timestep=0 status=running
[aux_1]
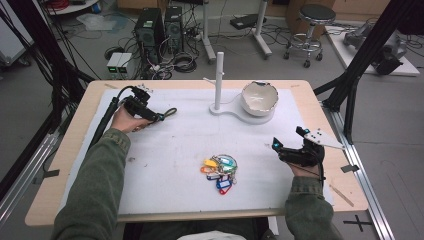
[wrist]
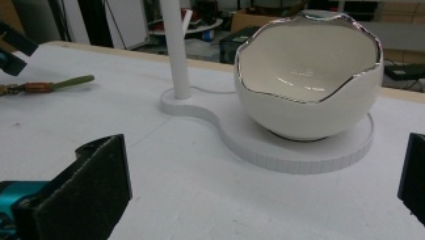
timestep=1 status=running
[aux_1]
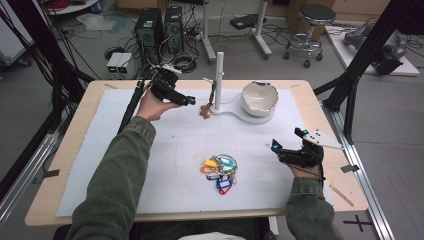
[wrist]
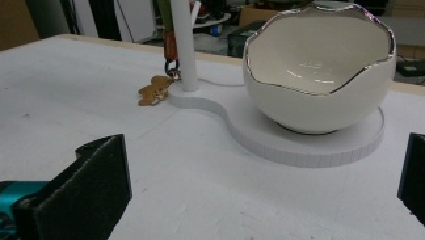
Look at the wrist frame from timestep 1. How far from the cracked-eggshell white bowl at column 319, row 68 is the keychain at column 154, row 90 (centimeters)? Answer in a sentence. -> It's about 20.6 cm.
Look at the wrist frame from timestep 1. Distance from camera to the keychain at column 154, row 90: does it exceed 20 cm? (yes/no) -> Yes
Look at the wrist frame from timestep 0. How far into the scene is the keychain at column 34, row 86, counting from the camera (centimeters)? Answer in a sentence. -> The depth is 43.6 cm.
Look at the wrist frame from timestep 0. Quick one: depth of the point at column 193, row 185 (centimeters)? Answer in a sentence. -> Its depth is about 24.9 cm.
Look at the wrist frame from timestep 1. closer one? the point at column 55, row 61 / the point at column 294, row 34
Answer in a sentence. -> The point at column 294, row 34 is closer to the camera.
